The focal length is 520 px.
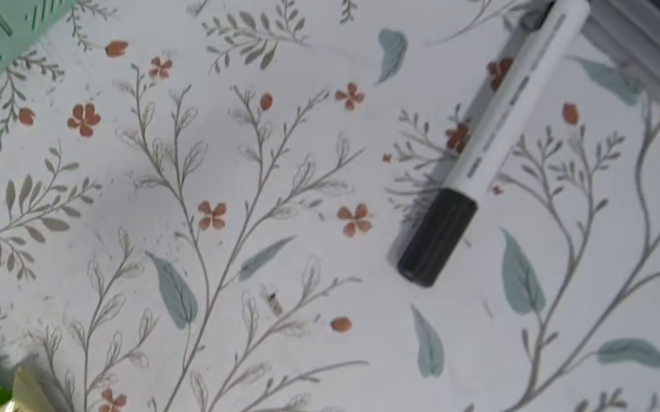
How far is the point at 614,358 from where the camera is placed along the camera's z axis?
250 millimetres

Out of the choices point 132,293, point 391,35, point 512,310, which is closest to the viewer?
point 132,293

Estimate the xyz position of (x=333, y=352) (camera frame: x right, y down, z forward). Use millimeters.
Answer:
(-2, 56, 234)

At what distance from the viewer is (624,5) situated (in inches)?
11.44

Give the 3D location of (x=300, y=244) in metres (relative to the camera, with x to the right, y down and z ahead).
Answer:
(-0.015, 0.016, 0.242)

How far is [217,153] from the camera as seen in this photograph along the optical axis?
9.68 inches

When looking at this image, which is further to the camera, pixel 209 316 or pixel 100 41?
pixel 100 41

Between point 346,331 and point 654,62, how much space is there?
0.180 meters

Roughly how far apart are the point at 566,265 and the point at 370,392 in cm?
9.4

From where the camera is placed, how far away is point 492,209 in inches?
10.14

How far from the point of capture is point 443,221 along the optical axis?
0.240 m

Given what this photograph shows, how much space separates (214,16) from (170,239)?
0.368 feet

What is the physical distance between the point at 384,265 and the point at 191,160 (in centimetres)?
9.6

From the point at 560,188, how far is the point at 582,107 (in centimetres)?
3.8

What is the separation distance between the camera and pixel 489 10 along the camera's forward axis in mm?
281

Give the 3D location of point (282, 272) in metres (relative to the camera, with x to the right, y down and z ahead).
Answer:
(-0.023, 0.027, 0.238)

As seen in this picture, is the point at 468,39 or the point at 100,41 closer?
the point at 100,41

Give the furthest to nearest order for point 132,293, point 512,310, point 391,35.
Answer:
point 391,35 → point 512,310 → point 132,293

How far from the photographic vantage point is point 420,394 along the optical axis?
0.775 ft

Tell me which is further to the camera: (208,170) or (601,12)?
(601,12)

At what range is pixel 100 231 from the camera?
230 millimetres

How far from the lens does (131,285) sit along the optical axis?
0.227m

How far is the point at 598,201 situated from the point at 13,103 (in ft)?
0.902
